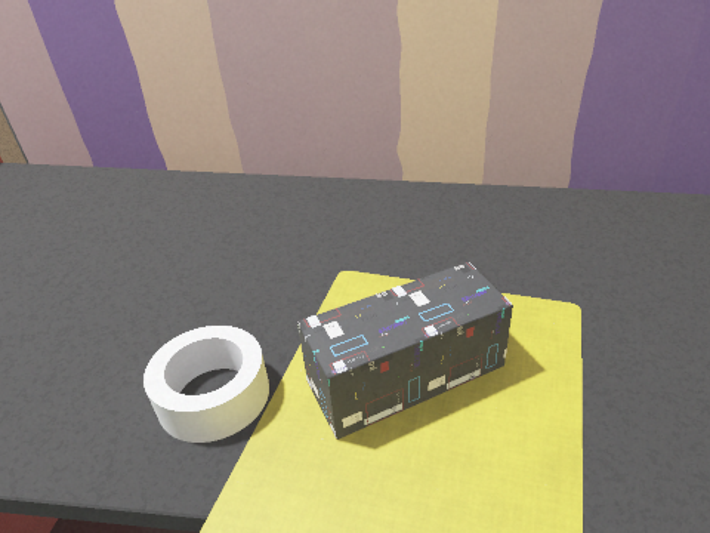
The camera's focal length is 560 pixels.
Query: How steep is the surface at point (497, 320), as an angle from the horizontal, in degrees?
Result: 89
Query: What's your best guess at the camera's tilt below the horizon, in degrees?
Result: 38
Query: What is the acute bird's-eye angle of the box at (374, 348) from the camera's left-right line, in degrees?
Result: 24
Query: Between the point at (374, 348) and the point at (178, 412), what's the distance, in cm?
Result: 19
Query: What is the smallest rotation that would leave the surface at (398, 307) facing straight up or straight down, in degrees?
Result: 0
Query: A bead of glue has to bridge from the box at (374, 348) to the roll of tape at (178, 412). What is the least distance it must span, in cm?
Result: 4
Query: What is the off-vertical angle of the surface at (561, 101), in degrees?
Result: 0
